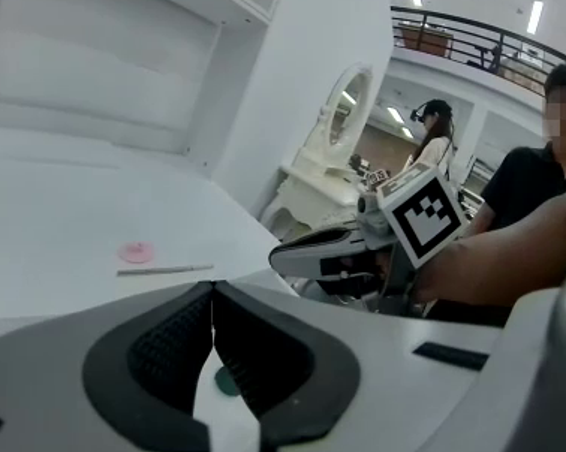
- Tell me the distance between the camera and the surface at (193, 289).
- ~98 millimeters.
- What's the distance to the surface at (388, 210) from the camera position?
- ~200 millimeters.
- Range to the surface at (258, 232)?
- ~561 millimeters.
